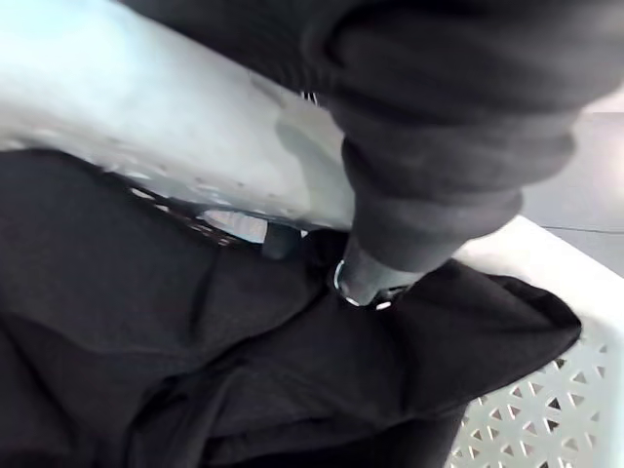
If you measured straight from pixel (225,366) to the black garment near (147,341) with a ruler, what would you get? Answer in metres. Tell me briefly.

The distance separating pixel (225,366) and the black garment near (147,341) is roughly 0.025 m.

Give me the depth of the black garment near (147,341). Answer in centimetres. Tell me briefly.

Looking through the camera, the black garment near (147,341) is about 8.9 cm away.

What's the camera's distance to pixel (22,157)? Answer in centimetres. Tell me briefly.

The z-distance from the camera to pixel (22,157) is 8.2 cm.

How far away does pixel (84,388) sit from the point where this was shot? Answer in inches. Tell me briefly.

Pixel (84,388) appears at a camera distance of 3.7 in.

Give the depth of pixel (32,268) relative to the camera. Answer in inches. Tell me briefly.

From the lens, pixel (32,268) is about 3.3 in away.

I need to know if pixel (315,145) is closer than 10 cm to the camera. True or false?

true

